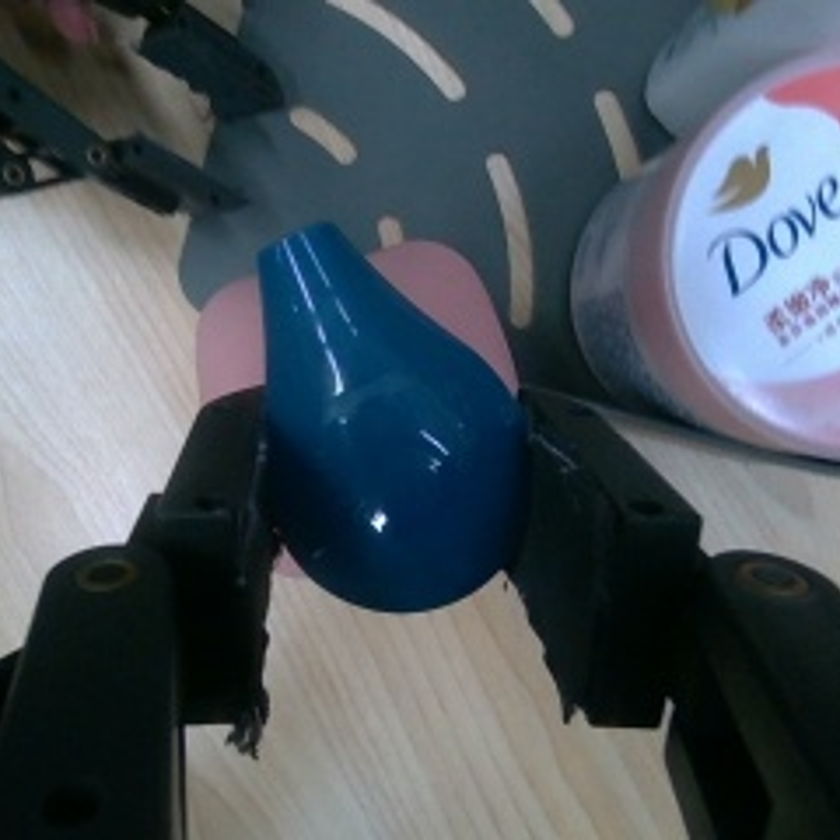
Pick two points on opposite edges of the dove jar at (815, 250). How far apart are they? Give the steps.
Physical span ≈ 9.3 cm
Edges: (815, 57), (815, 456)
Span in pixels = 456 - 57 = 399 px
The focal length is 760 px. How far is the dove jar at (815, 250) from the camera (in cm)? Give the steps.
Distance = focal length · physical span / span in pixels = 760 · 9.3 / 399 = 17.7 cm
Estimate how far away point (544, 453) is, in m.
0.095
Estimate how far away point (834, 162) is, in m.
0.175
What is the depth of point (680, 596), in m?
0.076
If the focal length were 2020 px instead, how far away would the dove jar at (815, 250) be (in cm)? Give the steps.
Distance = focal length · physical span / span in pixels = 2020 · 9.3 / 399 = 47.1 cm
